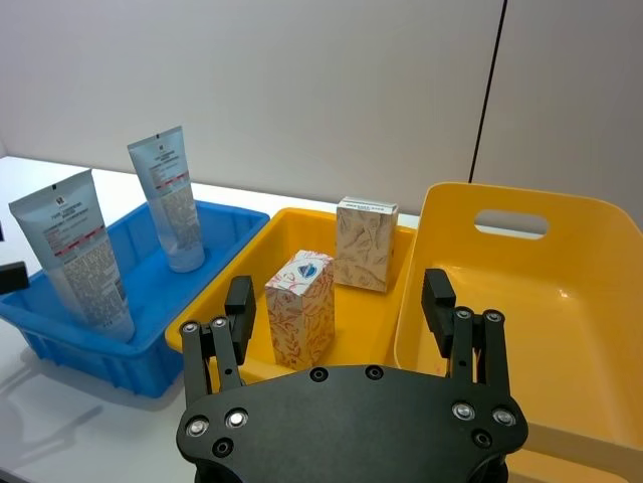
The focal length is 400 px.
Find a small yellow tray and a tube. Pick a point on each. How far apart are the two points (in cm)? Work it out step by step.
Small yellow tray: pixel (365, 312), depth ~ 44.4 cm
Tube: pixel (157, 156), depth ~ 43.4 cm
Gap in the image plane ~ 28.8 cm
Depth gap = 44.4 - 43.4 = 1.0 cm
Straight-line distance = sqrt(gap in the image plane**2 + depth gap**2) = sqrt(28.8**2 + 1.0**2) = 28.8 cm
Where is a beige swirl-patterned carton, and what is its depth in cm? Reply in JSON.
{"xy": [299, 294], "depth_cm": 31.7}
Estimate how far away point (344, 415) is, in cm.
10.9
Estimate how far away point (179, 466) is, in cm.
30.6
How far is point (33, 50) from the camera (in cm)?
70.8
